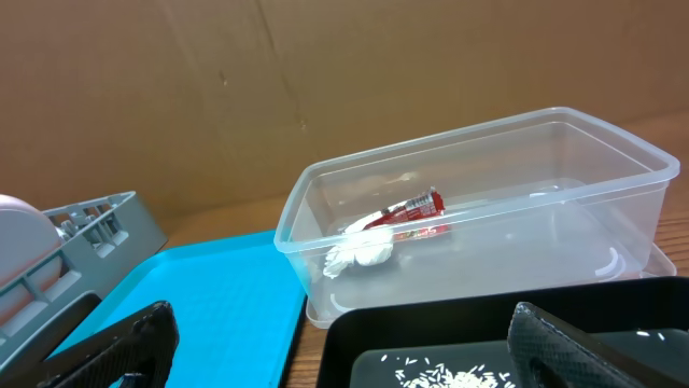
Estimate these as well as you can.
<question>how far left-right is the black tray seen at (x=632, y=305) relative to the hand
1: 21 cm left
2: 21 cm right</question>
<answer>2</answer>
<question>Advance the TCP 5.3 cm along its approach direction: would it remain short of the black tray?
1: Yes
2: No</question>
<answer>1</answer>
